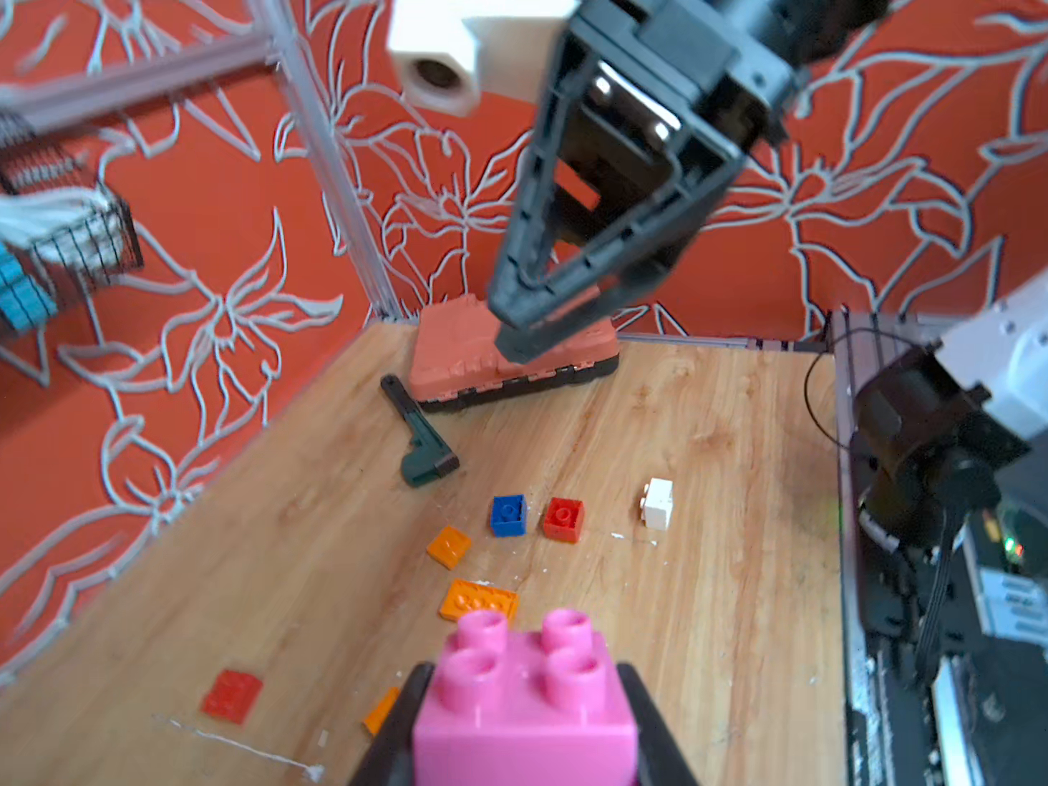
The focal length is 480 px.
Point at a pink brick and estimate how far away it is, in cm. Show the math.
Pixel: (524, 731)
Endpoints: (413, 734), (636, 734)
Span in pixels = 636 − 413 = 223 px
True span ≈ 3.3 cm
Depth = focal length × true span ÷ span in pixels = 480 × 3.3 ÷ 223 = 7.1 cm
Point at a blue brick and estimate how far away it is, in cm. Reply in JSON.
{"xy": [510, 505], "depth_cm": 48.7}
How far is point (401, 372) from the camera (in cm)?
73.4
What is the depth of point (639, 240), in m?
0.156
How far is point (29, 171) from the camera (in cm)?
46.5
